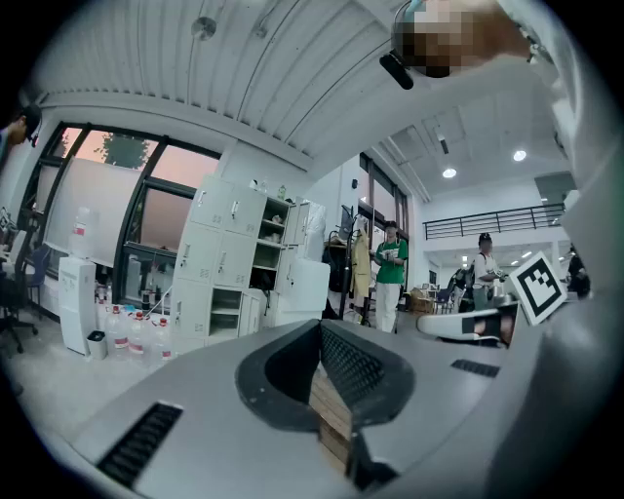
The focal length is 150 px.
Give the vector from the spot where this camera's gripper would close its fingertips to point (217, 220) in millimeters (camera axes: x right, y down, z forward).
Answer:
(-795, -284, 967)

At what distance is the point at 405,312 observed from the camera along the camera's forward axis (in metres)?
3.841

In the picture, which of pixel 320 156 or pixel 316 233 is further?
pixel 320 156

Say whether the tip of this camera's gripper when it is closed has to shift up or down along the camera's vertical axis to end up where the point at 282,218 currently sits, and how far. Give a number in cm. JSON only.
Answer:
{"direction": "up", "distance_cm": 39.2}

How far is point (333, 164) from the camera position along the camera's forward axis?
1.910m

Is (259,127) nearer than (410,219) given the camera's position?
Yes

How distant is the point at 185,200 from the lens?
1458 mm

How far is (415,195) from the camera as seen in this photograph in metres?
5.299

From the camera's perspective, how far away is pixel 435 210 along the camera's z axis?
5.136m

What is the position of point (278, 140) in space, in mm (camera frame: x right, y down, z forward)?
(-504, -1544, 1798)

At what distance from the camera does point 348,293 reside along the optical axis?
212.9cm

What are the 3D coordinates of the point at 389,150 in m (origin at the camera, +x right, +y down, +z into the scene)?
(2.392, -3.110, 3.850)

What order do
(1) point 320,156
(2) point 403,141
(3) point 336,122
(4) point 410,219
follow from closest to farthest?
1. (3) point 336,122
2. (1) point 320,156
3. (2) point 403,141
4. (4) point 410,219

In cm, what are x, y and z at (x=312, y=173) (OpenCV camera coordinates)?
(-1.9, -118.5, 217.9)

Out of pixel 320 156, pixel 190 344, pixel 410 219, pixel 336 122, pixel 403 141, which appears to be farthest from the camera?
pixel 410 219

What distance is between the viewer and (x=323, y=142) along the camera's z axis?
5.889 ft

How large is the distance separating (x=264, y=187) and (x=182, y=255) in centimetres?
95.9

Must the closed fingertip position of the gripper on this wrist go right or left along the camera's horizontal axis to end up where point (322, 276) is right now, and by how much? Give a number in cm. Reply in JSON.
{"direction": "right", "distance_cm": 8.0}

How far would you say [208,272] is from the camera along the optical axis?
3.308 ft

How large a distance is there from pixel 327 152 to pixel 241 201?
141.8 cm

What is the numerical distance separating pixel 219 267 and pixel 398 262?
1998 millimetres

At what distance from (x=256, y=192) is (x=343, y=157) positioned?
1.245 metres

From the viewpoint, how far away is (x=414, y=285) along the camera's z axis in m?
4.564

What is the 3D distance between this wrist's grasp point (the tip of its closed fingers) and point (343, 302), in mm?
1525

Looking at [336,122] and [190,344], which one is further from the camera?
[336,122]

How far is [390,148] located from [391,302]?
14.860 ft

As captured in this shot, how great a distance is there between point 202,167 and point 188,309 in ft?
5.930
